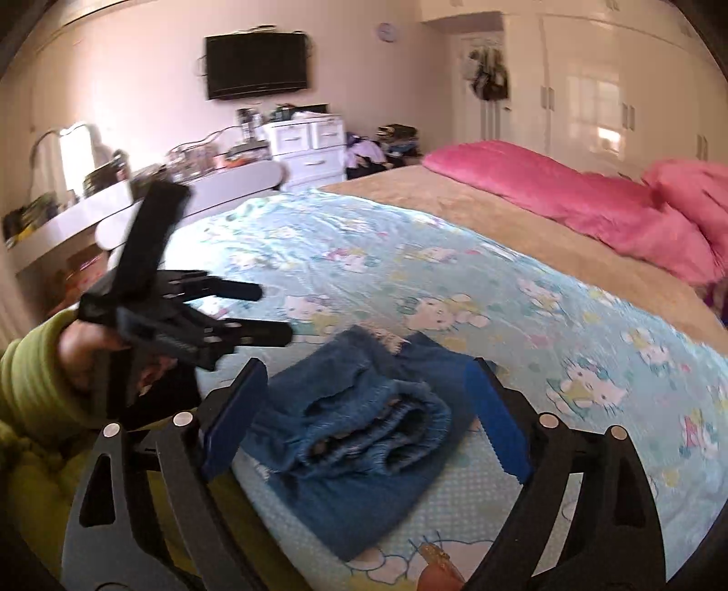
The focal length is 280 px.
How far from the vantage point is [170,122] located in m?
1.26

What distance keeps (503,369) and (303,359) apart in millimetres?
237

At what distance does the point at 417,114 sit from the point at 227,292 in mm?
3145

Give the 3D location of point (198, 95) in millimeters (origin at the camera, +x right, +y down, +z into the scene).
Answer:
(-1108, -1308, 1290)

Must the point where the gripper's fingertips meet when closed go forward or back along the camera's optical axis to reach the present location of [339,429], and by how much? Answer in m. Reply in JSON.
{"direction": "forward", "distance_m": 0.075}

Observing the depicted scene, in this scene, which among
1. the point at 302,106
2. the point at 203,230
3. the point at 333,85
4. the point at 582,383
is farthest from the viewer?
the point at 333,85

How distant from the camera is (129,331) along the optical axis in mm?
128

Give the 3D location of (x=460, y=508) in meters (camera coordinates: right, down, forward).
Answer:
(0.079, 0.178, 0.168)

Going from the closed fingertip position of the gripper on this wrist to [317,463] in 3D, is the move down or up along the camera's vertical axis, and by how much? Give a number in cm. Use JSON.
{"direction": "down", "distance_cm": 10.6}

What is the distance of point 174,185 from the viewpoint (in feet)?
0.45

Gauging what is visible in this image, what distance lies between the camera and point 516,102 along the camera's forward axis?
1.96 m

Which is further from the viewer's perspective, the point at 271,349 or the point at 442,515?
the point at 271,349

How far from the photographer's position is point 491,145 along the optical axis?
1.19 meters

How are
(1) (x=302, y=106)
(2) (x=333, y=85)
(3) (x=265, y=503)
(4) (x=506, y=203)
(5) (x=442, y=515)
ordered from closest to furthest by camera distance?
1. (5) (x=442, y=515)
2. (3) (x=265, y=503)
3. (4) (x=506, y=203)
4. (1) (x=302, y=106)
5. (2) (x=333, y=85)

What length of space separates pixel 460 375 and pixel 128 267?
0.30 metres

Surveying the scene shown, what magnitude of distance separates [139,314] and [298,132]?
1.86 metres

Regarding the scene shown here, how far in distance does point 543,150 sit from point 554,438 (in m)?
2.85

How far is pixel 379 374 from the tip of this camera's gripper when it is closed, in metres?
0.14

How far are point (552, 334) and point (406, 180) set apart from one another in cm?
99.4

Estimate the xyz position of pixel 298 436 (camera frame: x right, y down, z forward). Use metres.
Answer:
(-0.056, 0.124, 0.213)

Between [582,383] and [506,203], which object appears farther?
[506,203]

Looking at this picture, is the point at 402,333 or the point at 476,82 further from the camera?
the point at 476,82

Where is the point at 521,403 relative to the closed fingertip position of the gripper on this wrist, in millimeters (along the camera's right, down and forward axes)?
(54, 3, -49)

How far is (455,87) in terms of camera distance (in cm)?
275.8

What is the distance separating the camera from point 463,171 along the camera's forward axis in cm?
112.3

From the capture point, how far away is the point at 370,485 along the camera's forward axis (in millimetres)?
194

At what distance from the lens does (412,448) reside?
213 millimetres
